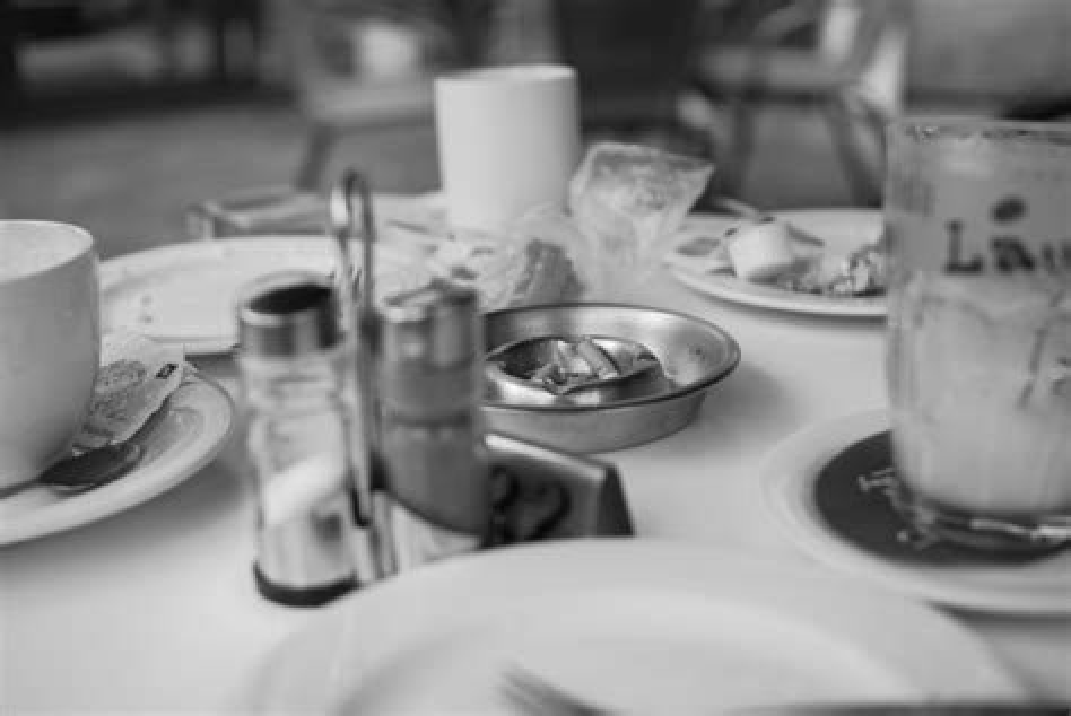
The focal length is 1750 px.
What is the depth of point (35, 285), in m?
0.600
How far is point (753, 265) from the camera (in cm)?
86.1
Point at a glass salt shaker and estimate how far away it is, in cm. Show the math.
Location: (299, 439)
Edges: (288, 274), (310, 604)
Size in pixels = √((310 − 288)² + (604 − 274)²) = 331 px
Physical size ≈ 10.4 cm
Depth = focal length × physical size ÷ size in pixels = 1750 × 10.4 ÷ 331 = 55.0 cm
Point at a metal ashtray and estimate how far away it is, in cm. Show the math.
Location: (608, 400)
Edges: (486, 380), (735, 367)
Size in pixels = √((735 − 486)² + (380 − 367)²) = 249 px
Physical size ≈ 9.9 cm
Depth = focal length × physical size ÷ size in pixels = 1750 × 9.9 ÷ 249 = 69.6 cm
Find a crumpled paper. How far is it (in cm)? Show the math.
Location: (631, 211)
Edges: (588, 297), (660, 150)
Size in pixels = √((660 − 588)² + (297 − 150)²) = 164 px
Physical size ≈ 8.3 cm
Depth = focal length × physical size ÷ size in pixels = 1750 × 8.3 ÷ 164 = 88.6 cm
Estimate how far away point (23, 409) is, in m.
0.617
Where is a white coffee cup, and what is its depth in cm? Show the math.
Location: (507, 141)
Edges: (468, 226), (538, 66)
Size in pixels = √((538 − 468)² + (226 − 66)²) = 175 px
Physical size ≈ 9.5 cm
Depth = focal length × physical size ÷ size in pixels = 1750 × 9.5 ÷ 175 = 95.0 cm
